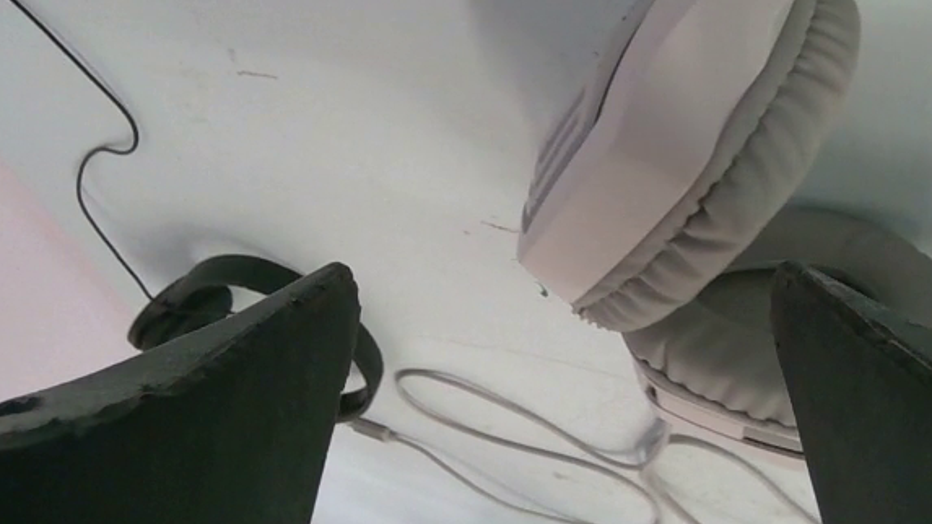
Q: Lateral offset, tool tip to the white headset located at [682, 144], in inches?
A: My estimate is 1.0 inches to the right.
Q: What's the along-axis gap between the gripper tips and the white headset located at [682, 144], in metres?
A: Around 0.025 metres forward.
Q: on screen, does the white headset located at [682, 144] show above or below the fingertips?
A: In the photo, the white headset located at [682, 144] is above the fingertips.
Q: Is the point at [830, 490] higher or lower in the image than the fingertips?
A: The point at [830, 490] is lower in the image.
